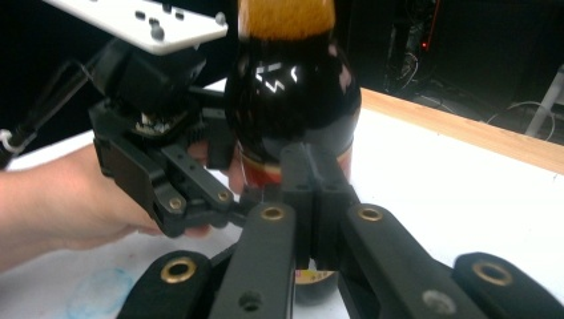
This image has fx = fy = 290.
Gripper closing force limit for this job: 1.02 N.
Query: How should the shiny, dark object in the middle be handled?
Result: Hold it firmly around the body and keep it upright so it doesn't slip or tip over.
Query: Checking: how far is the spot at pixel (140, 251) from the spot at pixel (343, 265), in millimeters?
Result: 236
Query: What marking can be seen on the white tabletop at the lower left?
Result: A faint blue smudge
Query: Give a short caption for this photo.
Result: Black grippers around a dark bottle
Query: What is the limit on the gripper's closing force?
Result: 1.02 N
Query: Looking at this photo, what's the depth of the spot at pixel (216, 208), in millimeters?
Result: 136
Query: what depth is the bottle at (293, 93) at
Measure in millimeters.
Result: 116
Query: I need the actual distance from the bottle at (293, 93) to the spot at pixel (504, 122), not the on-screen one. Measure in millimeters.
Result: 1788
